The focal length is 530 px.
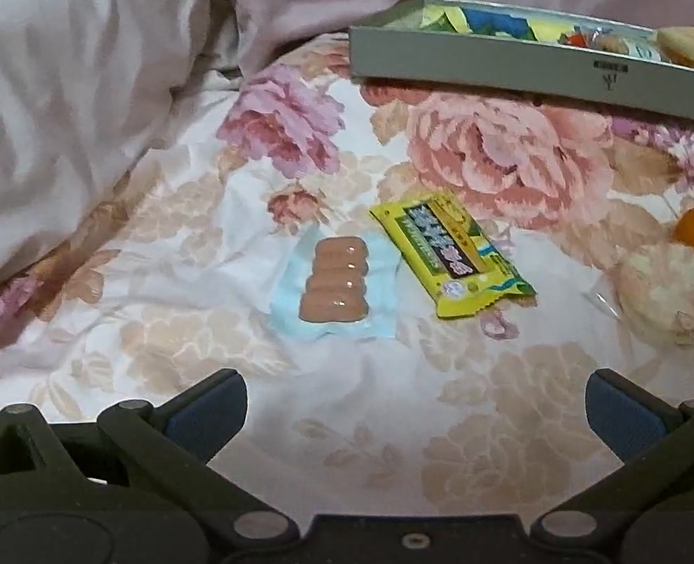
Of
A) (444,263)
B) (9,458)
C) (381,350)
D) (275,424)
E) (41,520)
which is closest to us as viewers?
(41,520)

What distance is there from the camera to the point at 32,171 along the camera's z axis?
25.6 cm

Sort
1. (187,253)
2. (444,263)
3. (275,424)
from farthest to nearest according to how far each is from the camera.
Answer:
(187,253) → (444,263) → (275,424)

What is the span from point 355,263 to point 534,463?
0.146m

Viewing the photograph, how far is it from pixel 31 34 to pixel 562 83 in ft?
1.112

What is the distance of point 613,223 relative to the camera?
315mm

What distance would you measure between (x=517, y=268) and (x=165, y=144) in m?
0.286

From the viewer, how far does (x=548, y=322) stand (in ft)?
0.849

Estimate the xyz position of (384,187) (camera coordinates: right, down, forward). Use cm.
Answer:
(2.5, -6.4, 35.5)

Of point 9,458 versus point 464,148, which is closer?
point 9,458

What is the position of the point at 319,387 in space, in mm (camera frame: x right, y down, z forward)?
(-13, 47, 232)

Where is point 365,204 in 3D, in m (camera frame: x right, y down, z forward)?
(0.012, -0.052, 0.349)

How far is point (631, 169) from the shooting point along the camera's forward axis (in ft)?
1.060

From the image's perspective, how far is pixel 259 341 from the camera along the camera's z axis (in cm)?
24.7

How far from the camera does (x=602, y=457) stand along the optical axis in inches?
7.75

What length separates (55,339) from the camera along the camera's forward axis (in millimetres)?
253

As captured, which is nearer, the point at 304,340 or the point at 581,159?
the point at 304,340

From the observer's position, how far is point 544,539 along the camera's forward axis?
0.056 metres

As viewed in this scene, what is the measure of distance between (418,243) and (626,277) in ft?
0.394

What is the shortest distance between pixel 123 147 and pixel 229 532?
33.3 cm

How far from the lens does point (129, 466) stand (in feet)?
0.258

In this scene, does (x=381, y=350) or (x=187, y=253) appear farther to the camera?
(x=187, y=253)

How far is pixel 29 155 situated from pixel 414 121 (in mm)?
256
